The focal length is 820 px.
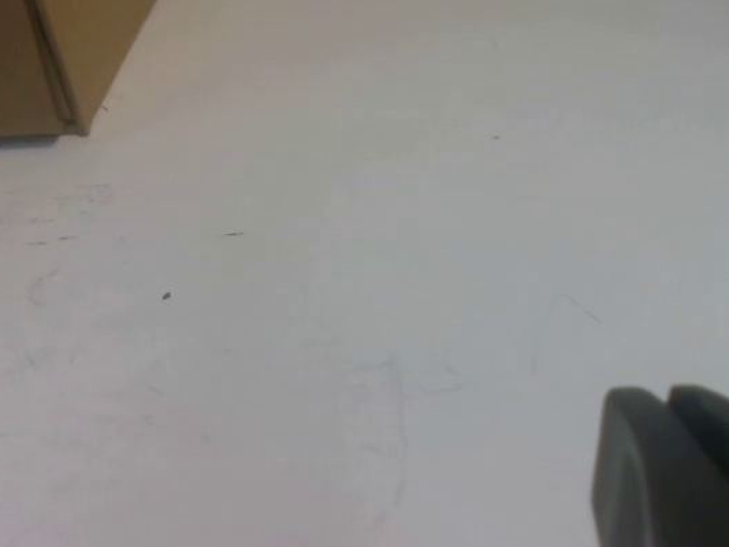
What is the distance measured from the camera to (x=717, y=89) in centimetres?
45.0

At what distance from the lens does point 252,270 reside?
352 millimetres

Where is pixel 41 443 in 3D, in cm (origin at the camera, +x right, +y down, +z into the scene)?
(-11.2, 5.9, 28.3)

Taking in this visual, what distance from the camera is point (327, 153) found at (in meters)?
0.420

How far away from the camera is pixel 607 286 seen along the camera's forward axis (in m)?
0.333

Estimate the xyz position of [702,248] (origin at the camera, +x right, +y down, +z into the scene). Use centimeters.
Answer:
(13.9, -1.0, 34.8)

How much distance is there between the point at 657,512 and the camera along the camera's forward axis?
7.3 cm

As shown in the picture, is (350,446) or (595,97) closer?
(350,446)

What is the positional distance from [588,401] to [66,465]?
0.588 ft

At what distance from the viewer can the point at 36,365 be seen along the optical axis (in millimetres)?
313

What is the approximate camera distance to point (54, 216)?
1.277ft

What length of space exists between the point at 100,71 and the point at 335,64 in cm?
13.5

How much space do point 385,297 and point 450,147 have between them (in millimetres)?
118

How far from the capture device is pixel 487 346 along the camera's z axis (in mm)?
310

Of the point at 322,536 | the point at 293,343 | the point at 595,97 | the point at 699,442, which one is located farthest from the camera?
the point at 595,97

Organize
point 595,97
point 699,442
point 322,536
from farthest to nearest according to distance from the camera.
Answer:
point 595,97, point 322,536, point 699,442

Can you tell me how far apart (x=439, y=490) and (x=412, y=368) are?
53 mm

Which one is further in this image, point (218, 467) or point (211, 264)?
point (211, 264)

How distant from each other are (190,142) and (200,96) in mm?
51

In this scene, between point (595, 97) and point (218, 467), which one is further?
point (595, 97)

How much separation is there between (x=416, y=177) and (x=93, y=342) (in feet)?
0.557

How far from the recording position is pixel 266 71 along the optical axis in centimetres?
49.5

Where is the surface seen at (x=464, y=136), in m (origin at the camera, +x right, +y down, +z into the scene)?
(0.051, -0.070, 0.426)
